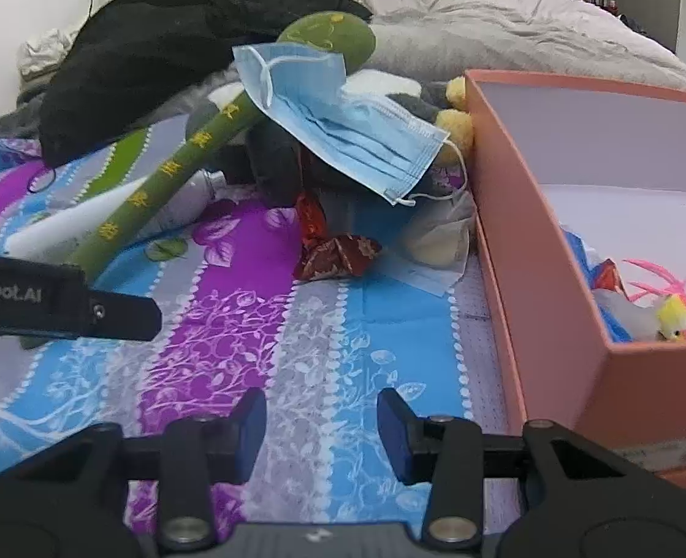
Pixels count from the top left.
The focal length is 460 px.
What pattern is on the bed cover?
Coloured stripes with leaf and branch designs
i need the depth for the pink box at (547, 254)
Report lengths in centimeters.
17.8 centimeters.
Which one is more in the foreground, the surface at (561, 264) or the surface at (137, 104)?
The surface at (561, 264).
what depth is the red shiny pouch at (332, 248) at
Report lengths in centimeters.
34.5 centimeters.
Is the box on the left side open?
The open box is on the right side, not the left.
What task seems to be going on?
Picking up items and putting them in a box
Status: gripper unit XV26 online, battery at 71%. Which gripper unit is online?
XV26
